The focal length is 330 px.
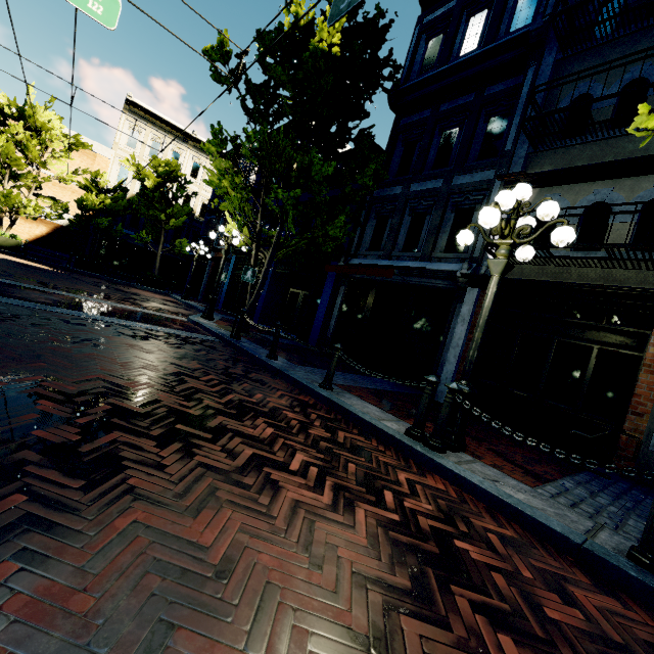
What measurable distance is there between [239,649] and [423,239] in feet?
35.0

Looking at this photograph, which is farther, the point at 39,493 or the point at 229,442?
the point at 229,442

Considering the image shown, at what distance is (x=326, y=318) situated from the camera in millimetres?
12820

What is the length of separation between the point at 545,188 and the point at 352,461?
8545 millimetres

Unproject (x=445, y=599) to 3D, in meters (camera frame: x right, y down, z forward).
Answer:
(0.67, 1.55, 1.86)

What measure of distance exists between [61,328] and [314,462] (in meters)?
4.93

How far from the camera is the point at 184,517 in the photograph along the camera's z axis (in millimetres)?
1901

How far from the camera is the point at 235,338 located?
29.0 feet

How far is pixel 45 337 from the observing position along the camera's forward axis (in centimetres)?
459

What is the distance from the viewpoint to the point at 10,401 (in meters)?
2.63

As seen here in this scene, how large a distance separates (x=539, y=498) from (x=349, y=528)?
2.48m

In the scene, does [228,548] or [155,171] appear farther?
[155,171]

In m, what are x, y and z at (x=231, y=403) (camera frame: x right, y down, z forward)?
(-1.20, 0.96, 4.11)

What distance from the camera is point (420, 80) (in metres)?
11.5

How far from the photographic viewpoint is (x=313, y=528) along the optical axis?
2139 mm

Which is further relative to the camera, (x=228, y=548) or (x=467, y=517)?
(x=467, y=517)

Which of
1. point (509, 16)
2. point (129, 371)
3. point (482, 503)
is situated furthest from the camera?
point (509, 16)

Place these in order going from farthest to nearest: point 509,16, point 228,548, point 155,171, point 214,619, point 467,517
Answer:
point 155,171, point 509,16, point 467,517, point 228,548, point 214,619

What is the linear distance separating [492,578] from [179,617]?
1.94m

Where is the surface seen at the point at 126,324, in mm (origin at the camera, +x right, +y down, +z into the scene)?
(-4447, -57, 7242)

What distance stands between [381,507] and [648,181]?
8593 millimetres

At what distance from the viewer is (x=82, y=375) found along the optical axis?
360cm

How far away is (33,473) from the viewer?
6.25ft
